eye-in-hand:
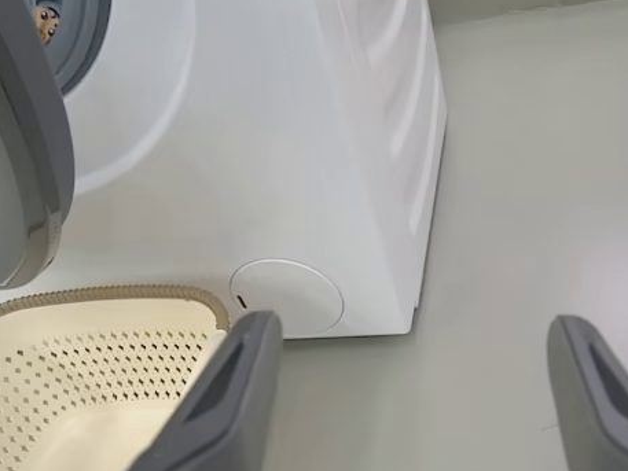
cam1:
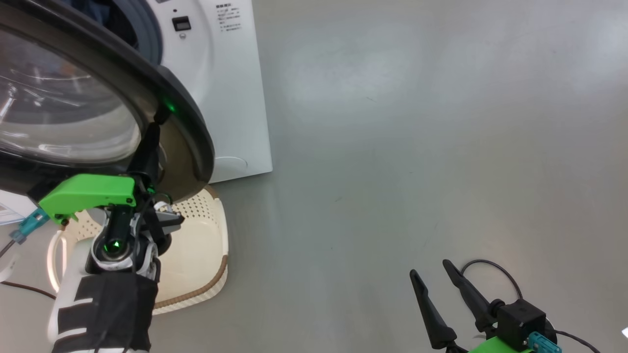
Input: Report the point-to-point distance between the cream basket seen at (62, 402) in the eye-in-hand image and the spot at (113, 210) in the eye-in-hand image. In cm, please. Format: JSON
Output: {"answer_cm": 22.5}
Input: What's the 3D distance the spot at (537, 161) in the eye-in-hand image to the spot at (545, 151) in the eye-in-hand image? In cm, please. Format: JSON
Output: {"answer_cm": 2.5}
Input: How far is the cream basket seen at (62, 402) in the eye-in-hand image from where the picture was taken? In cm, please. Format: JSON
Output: {"answer_cm": 70.3}
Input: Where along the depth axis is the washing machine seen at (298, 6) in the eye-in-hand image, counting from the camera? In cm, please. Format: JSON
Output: {"answer_cm": 43.6}
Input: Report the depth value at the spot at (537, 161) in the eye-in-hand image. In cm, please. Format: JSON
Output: {"answer_cm": 82.1}
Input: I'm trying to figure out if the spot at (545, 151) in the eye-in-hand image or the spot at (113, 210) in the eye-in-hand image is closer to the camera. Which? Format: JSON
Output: {"answer": "spot at (113, 210) in the eye-in-hand image"}
